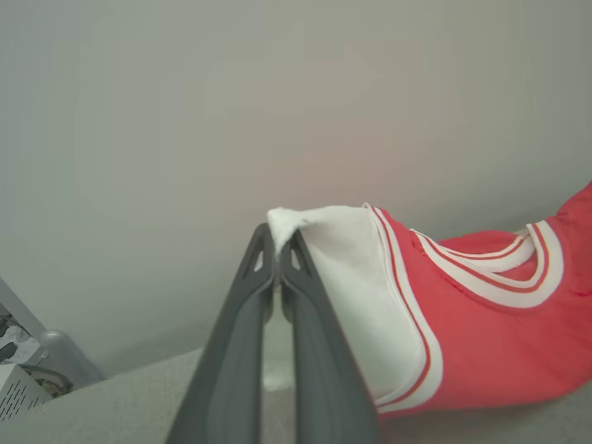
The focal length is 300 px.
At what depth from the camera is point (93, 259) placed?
1.314 feet

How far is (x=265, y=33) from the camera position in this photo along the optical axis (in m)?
0.321

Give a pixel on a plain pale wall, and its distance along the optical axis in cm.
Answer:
(178, 93), 32.4 cm

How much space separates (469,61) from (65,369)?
0.801 metres

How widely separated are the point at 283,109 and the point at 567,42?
17.38 inches

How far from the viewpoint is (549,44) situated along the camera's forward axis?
1.460 ft

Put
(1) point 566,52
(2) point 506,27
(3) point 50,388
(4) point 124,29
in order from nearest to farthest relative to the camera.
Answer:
(4) point 124,29 → (2) point 506,27 → (1) point 566,52 → (3) point 50,388

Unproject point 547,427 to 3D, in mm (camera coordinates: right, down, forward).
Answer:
(171, 140, 214)

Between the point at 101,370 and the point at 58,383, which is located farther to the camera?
the point at 58,383

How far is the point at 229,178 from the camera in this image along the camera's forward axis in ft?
1.309

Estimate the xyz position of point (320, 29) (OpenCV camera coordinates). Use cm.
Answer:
(2.8, -22.0, 33.7)

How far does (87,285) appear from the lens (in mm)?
420

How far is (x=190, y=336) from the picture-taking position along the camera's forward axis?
21.19 inches

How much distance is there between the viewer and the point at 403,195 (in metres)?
0.510

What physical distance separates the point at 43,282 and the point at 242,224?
30.1 centimetres

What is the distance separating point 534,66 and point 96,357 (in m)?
0.852

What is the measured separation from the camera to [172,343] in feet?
1.756

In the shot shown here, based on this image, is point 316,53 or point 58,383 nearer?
point 316,53
